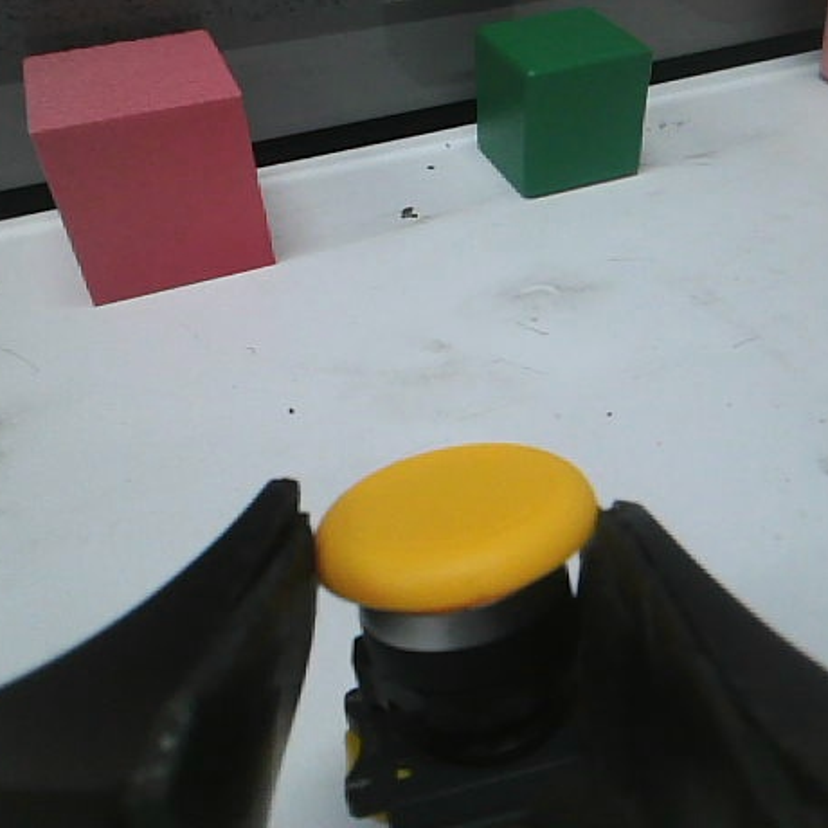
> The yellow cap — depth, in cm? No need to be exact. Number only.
11
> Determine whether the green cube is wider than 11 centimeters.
no
